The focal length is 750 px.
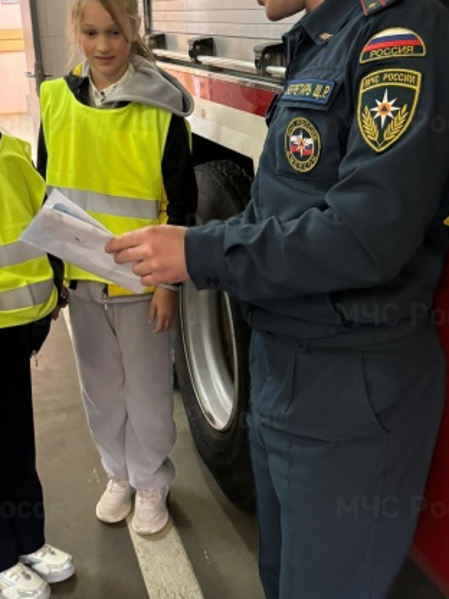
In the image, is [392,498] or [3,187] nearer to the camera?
[392,498]

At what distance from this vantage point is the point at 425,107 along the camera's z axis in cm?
106

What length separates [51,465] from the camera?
295 centimetres

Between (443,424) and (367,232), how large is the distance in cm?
61

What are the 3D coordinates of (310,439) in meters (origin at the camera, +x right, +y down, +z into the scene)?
(0.15, 0.25, 1.37)

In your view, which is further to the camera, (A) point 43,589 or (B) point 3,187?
(A) point 43,589

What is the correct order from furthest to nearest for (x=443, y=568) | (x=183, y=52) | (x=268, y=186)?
1. (x=183, y=52)
2. (x=443, y=568)
3. (x=268, y=186)

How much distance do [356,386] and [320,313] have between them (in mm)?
143

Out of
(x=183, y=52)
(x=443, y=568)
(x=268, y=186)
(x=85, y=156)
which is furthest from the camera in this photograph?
(x=183, y=52)

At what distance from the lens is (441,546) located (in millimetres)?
1600

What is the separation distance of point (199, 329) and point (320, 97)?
1.82m

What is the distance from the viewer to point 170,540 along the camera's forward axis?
253cm

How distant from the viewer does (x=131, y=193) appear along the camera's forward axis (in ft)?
6.98

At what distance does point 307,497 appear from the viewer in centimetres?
139

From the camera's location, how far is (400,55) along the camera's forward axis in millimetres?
1092

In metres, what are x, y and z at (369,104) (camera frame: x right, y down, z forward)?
(0.21, -0.29, 1.11)

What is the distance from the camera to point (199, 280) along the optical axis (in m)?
1.26

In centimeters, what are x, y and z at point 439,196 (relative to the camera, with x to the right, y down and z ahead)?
(33, -16, 116)

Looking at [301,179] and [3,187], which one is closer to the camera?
[301,179]

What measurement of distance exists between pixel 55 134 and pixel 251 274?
1.14m

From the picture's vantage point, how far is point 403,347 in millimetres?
1331

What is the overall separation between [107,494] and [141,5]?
6.64 ft

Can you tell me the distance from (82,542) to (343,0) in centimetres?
195
